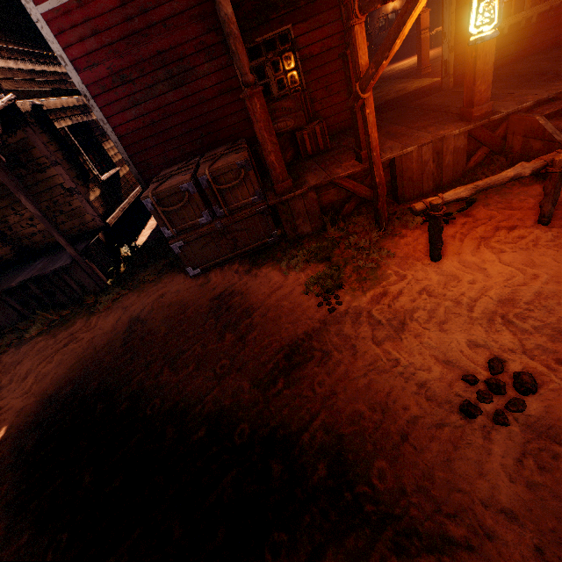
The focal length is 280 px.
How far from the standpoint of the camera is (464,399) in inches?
99.1

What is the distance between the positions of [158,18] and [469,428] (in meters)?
8.32

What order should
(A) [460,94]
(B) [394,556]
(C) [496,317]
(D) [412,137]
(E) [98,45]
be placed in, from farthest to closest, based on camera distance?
(A) [460,94] → (E) [98,45] → (D) [412,137] → (C) [496,317] → (B) [394,556]

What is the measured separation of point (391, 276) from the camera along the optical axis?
4.02 m

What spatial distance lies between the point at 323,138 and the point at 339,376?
520 centimetres

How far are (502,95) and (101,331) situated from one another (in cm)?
898

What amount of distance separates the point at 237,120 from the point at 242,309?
492 centimetres

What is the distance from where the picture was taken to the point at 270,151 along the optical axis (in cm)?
475

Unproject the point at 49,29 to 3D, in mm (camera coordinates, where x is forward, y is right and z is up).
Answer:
(5496, -4526, 4921)

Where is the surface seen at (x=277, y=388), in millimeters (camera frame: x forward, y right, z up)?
(3213, -35, -1230)

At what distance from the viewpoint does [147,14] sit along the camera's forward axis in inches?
220

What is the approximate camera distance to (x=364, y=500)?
222 centimetres

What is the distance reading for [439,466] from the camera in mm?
2227

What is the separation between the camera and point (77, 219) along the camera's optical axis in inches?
296

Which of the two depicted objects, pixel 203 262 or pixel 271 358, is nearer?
pixel 271 358

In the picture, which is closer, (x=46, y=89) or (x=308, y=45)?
(x=308, y=45)

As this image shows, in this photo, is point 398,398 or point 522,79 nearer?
point 398,398

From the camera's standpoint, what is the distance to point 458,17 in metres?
6.28

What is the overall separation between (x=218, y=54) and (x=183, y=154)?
2.27 metres

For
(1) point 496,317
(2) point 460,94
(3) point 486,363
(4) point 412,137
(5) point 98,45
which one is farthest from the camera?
(2) point 460,94

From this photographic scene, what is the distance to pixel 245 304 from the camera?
4.64 m

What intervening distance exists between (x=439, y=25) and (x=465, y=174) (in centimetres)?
1562

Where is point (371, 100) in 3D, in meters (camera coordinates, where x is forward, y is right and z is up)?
(3.79, 1.21, 2.44)
